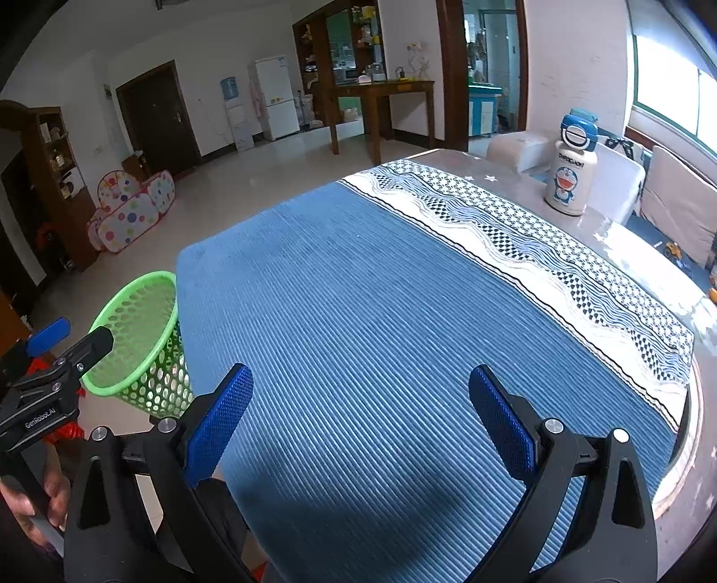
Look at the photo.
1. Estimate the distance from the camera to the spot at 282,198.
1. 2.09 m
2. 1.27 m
1
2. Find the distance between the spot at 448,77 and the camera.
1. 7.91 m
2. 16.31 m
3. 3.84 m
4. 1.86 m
4
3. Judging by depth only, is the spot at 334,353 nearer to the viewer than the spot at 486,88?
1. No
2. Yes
2
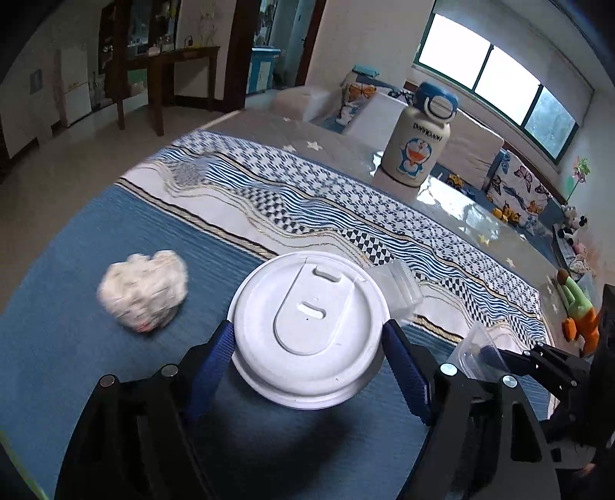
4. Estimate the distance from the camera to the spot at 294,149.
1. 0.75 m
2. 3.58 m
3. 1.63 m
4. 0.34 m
4
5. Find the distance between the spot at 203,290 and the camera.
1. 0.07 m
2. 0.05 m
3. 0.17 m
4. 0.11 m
3
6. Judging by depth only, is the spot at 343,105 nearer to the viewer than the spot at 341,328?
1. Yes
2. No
2
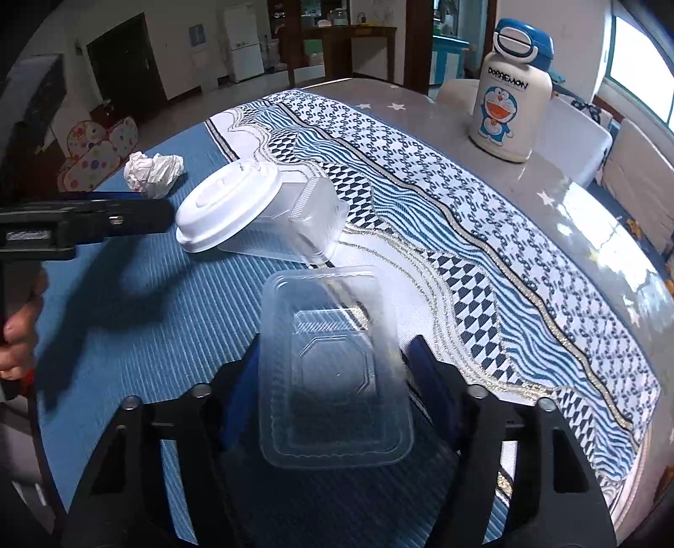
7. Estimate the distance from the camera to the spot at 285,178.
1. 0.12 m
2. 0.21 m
2
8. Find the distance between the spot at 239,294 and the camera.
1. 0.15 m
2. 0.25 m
1
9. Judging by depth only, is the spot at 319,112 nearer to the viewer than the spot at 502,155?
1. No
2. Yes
1
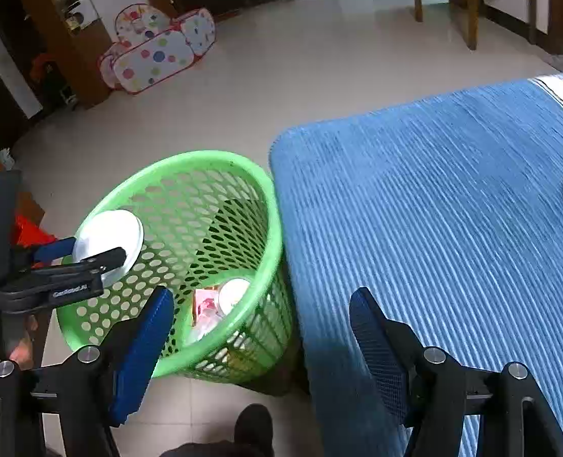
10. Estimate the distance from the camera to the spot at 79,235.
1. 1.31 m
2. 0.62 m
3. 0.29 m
3
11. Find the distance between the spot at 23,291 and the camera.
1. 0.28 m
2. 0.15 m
2
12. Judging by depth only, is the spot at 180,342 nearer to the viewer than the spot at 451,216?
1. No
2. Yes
1
